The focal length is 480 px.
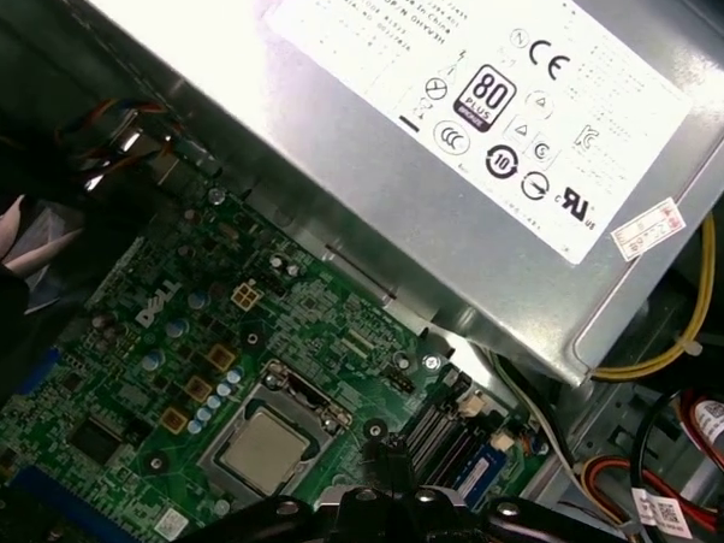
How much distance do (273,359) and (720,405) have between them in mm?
193

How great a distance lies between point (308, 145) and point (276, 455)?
6.99 inches

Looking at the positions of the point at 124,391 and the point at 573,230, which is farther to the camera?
the point at 124,391

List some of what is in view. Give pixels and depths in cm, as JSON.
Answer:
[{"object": "dark metal-rimmed socket", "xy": [313, 396], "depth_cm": 23.2}, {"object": "green circuit board", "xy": [155, 378], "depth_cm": 22.6}, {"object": "small flat silvery square cpu", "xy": [263, 447], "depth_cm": 22.5}]

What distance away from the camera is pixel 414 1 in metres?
0.094

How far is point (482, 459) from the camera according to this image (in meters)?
0.222

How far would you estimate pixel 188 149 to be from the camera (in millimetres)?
234

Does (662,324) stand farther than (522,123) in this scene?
Yes

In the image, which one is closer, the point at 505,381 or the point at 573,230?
the point at 573,230

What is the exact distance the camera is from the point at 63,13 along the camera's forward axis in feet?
0.391

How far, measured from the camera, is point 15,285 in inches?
5.23

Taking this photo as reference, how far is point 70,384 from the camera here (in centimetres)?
22.2

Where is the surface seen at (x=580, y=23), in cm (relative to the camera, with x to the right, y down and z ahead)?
(4.5, -5.1, 9.7)

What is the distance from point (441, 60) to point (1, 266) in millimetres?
129

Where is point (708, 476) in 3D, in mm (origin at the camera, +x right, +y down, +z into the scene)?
(190, 112, 259)

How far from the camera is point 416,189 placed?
9.4cm

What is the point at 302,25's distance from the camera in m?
0.092

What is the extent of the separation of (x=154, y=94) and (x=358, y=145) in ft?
0.307
